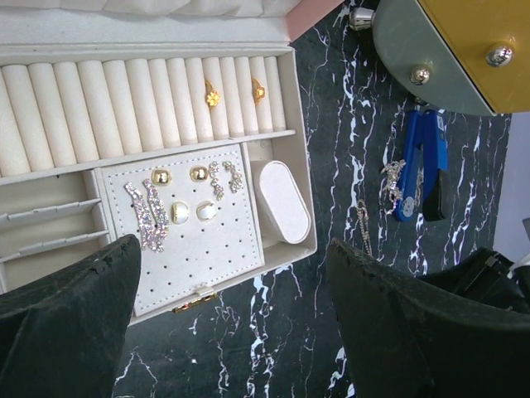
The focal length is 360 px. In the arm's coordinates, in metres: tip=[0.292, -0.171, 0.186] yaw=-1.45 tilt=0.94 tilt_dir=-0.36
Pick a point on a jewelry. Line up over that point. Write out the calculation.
Jewelry: pixel (235, 184)
Going straight down, the gripper lands at: (153, 219)
Error right in the image: about 0.063 m
Error up in the image: about 0.022 m
Image right, in the arm's axes = (cos(yaw), sin(yaw)) = (cos(-1.45), sin(-1.45)) = (0.121, -0.993)
Image up, in the arm's axes = (-sin(yaw), cos(yaw)) = (0.993, 0.121)
Move = error right * image right + error up * image up = 0.063 * (0.121, -0.993) + 0.022 * (0.993, 0.121) = (0.029, -0.060) m
Target = tip + move = (0.292, -0.171) + (0.029, -0.060) = (0.321, -0.231) m
Distance to move = sqrt(0.029^2 + (-0.060)^2) = 0.067 m
Lined up to begin with (within 0.02 m)? 0.067 >= 0.02, so no
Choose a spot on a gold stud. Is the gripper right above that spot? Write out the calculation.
Gold stud: pixel (160, 174)
Going straight down, the gripper lands at: (153, 219)
Error right in the image: about 0.005 m
Error up in the image: about 0.029 m
Image right, in the arm's axes = (cos(yaw), sin(yaw)) = (cos(-1.45), sin(-1.45)) = (0.121, -0.993)
Image up, in the arm's axes = (-sin(yaw), cos(yaw)) = (0.993, 0.121)
Move = error right * image right + error up * image up = 0.005 * (0.121, -0.993) + 0.029 * (0.993, 0.121) = (0.029, -0.001) m
Target = tip + move = (0.292, -0.171) + (0.029, -0.001) = (0.321, -0.172) m
Distance to move = sqrt(0.029^2 + (-0.001)^2) = 0.029 m
Lined up (within 0.02 m)? 0.029 >= 0.02, so no
